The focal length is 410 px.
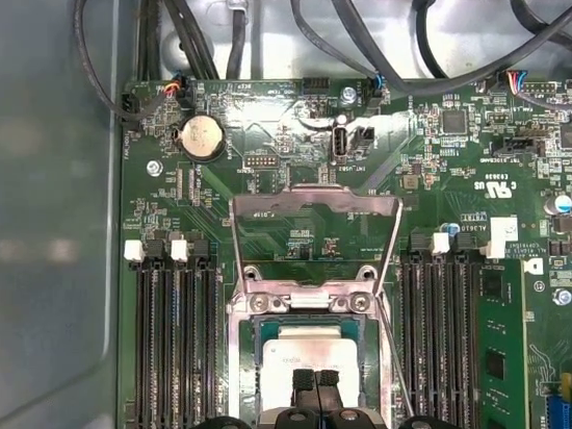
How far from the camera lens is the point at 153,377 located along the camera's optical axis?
19.0 centimetres

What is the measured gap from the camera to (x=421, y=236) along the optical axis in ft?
0.614

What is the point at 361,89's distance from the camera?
20.4cm

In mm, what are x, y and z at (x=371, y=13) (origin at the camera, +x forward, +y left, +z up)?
(223, -46, 108)

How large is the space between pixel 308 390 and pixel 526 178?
14.6 cm

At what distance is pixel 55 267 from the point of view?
150mm

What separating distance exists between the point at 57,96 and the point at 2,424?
0.362 feet

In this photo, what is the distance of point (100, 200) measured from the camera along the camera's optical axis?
0.186 meters

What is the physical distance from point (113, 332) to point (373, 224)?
132 millimetres

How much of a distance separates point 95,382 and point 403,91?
0.615 feet

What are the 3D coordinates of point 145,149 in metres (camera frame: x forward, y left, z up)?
(0.203, 0.068, 0.032)

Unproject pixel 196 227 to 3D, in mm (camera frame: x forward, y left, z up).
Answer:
(198, 43, -6)

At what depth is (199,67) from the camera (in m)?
0.217

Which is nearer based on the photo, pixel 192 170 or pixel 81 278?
pixel 81 278

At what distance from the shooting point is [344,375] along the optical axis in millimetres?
180

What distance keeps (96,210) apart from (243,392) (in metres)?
0.105

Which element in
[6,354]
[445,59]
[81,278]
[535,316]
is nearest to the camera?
[6,354]

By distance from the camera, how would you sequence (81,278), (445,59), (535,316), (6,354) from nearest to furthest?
(6,354) < (81,278) < (535,316) < (445,59)

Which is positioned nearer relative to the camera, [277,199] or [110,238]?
[277,199]

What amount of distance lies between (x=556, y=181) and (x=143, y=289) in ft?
0.673

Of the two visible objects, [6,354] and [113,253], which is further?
[113,253]

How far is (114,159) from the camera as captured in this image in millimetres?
199

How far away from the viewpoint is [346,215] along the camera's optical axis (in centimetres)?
19.8
